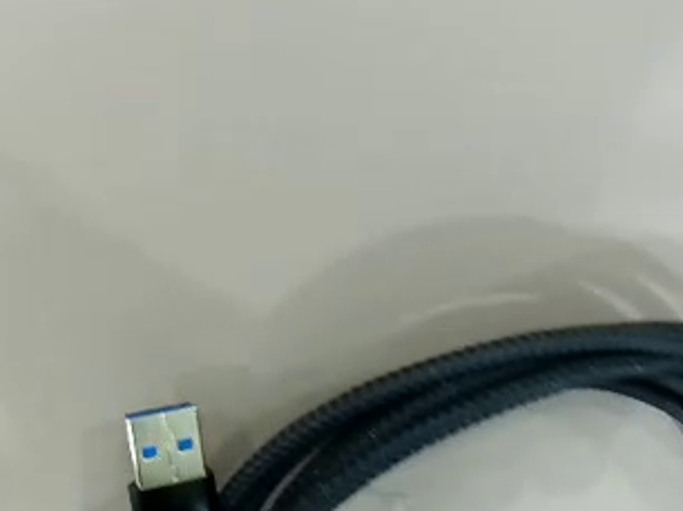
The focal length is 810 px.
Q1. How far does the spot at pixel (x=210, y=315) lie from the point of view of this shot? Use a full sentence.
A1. The camera is separated from the spot at pixel (x=210, y=315) by 0.129 meters.

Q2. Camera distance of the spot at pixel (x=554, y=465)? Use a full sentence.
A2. The spot at pixel (x=554, y=465) appears at a camera distance of 0.151 meters.

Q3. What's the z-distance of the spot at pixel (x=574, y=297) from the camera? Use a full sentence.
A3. The range from the camera to the spot at pixel (x=574, y=297) is 0.144 meters.

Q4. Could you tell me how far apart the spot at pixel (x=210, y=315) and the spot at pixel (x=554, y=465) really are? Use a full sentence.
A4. The actual distance between the spot at pixel (x=210, y=315) and the spot at pixel (x=554, y=465) is close to 0.074 meters.

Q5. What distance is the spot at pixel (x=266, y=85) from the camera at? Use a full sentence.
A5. The depth of the spot at pixel (x=266, y=85) is 0.124 meters.

